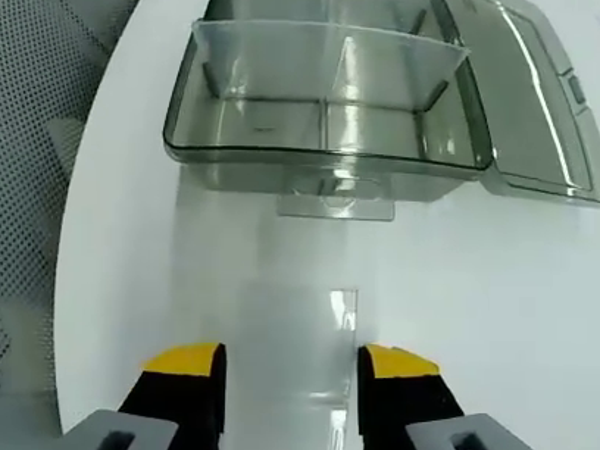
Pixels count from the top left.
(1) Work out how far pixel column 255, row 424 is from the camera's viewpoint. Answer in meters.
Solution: 0.116 m
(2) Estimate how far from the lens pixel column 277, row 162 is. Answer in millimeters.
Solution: 95 mm
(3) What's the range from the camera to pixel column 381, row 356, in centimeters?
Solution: 9.7 cm
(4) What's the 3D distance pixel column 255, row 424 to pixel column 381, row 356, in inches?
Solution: 2.6 in
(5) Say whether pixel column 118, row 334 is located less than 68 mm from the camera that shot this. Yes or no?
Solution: No
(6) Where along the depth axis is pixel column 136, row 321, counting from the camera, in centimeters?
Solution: 12.3 cm
